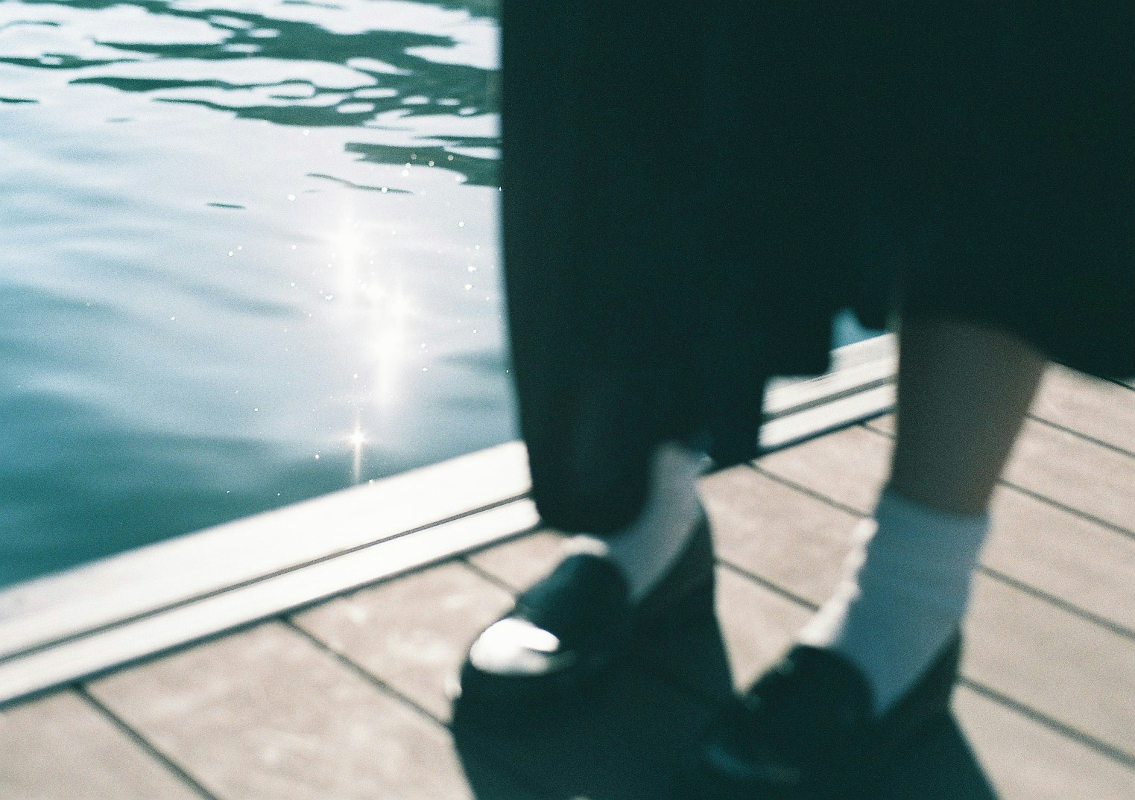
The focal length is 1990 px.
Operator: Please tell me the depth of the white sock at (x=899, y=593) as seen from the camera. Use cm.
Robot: 144.7 cm
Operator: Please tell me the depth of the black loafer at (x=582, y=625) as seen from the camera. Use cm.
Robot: 149.0 cm
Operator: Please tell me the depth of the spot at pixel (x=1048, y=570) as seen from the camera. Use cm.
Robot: 176.5 cm
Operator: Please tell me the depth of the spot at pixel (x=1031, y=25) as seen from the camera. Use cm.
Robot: 128.8 cm
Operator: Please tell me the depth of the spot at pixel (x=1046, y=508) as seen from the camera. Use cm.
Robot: 188.4 cm
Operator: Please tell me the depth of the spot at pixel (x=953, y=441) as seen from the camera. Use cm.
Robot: 141.2 cm
